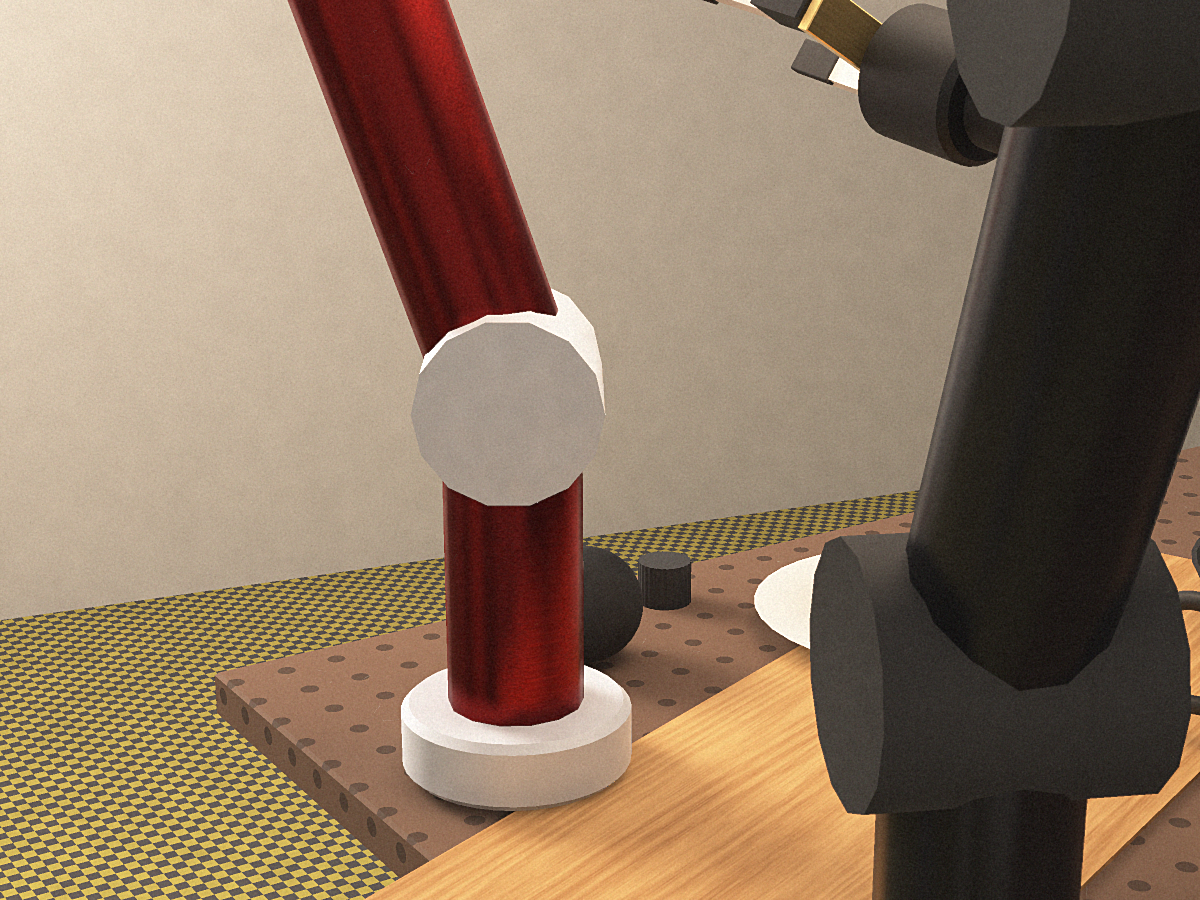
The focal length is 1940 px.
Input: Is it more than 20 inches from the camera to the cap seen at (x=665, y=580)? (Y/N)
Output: Y.
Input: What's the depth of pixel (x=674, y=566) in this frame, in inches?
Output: Approx. 46.8 inches.
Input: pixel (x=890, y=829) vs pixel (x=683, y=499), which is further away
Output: Pixel (x=683, y=499).
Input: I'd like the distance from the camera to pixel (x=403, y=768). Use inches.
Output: Approx. 38.7 inches.
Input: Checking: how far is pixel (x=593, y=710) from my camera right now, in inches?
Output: Approx. 37.8 inches.
